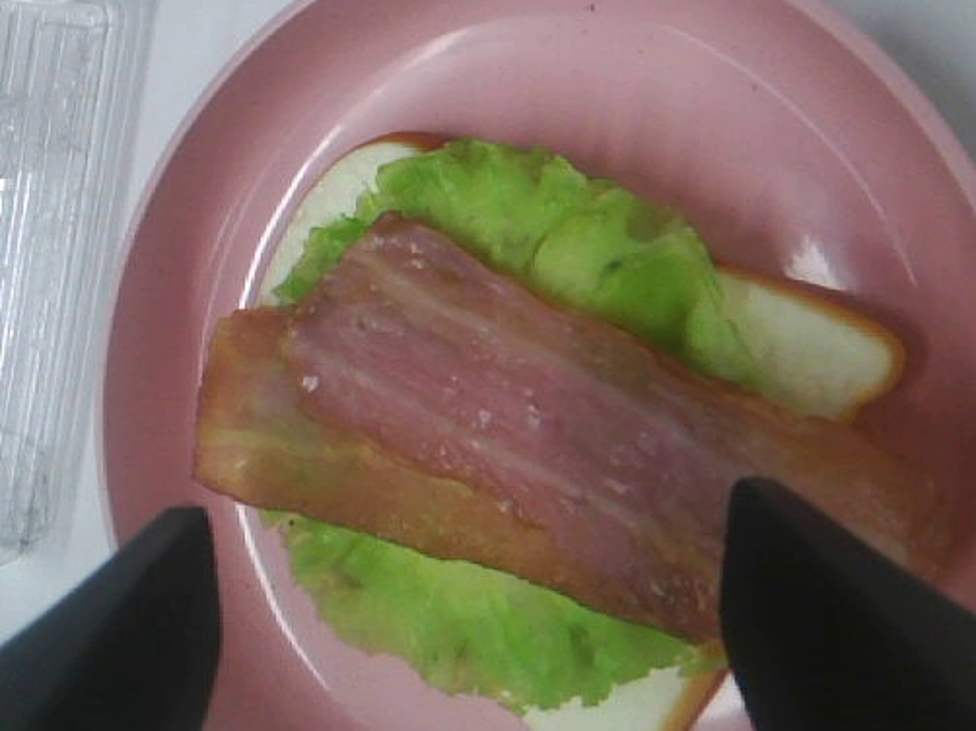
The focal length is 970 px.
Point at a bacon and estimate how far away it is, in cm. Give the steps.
Position in the image: (518, 418)
Edges: (227, 330), (940, 551)
Span in pixels = sqrt((940 - 227)^2 + (551 - 330)^2) = 746 px
Physical span ≈ 15.3 cm
Distance from the camera = focal length * physical span / span in pixels = 970 * 15.3 / 746 = 19.9 cm
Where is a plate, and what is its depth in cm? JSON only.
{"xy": [627, 45], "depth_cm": 20.7}
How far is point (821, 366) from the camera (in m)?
0.173
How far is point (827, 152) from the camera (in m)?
0.185
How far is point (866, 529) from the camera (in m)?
0.158
